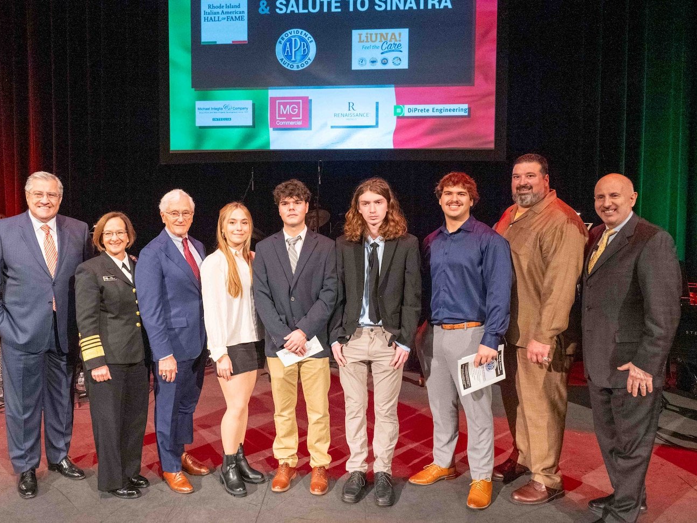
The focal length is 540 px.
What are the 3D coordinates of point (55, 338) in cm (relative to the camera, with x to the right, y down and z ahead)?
(-153, 40, 279)

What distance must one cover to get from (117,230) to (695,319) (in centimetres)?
326

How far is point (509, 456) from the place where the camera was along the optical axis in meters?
3.01

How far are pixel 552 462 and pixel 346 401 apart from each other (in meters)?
1.05

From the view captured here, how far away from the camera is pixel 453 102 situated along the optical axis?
4830 mm

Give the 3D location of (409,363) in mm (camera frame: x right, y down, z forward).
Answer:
(587, 978, 5161)

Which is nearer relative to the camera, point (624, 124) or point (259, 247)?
point (259, 247)

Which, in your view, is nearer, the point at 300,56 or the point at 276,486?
the point at 276,486

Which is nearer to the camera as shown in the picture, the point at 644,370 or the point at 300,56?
the point at 644,370

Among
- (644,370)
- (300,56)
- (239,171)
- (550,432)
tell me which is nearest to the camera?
(644,370)

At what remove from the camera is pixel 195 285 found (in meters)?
2.69

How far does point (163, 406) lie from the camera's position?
2685mm

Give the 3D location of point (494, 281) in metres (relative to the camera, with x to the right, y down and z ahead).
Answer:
(0.67, 0.09, 2.50)

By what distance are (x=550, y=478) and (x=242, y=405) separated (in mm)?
1563

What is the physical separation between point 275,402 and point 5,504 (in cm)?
139

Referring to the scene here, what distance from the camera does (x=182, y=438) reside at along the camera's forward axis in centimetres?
279

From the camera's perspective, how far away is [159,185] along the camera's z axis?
6.11 metres

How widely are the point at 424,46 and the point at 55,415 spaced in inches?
159

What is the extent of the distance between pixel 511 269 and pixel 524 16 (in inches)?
148

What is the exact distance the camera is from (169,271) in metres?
2.61

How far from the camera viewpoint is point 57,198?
2.83 meters

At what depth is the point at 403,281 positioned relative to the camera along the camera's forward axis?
261 cm

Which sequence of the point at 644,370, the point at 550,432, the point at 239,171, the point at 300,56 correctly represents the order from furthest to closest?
the point at 239,171 > the point at 300,56 > the point at 550,432 > the point at 644,370
